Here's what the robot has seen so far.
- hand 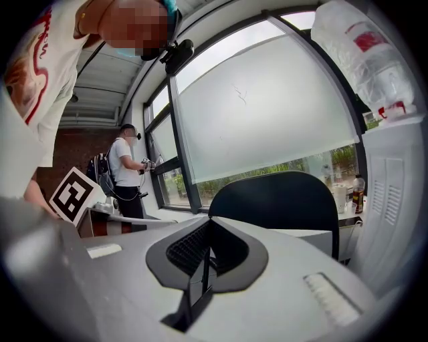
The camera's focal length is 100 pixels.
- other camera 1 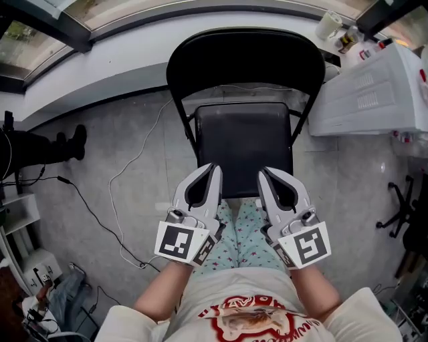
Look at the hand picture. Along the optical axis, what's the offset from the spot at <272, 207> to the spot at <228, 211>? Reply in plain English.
With the spot at <272, 207> set to zero depth, the spot at <228, 211> sits at 8.0 cm.

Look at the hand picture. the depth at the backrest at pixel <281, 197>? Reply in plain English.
The backrest at pixel <281, 197> has a depth from the camera of 26.3 cm.

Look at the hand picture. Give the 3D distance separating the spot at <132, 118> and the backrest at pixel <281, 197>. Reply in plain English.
The straight-line distance between the spot at <132, 118> and the backrest at pixel <281, 197> is 231.7 cm.

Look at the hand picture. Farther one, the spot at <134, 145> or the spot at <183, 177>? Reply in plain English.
Between the spot at <134, 145> and the spot at <183, 177>, the one lying at greater depth is the spot at <134, 145>.

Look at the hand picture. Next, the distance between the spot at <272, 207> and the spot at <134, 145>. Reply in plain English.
The vector from the spot at <272, 207> to the spot at <134, 145> has a length of 201.9 cm.

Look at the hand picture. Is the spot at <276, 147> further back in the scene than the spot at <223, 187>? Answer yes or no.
yes

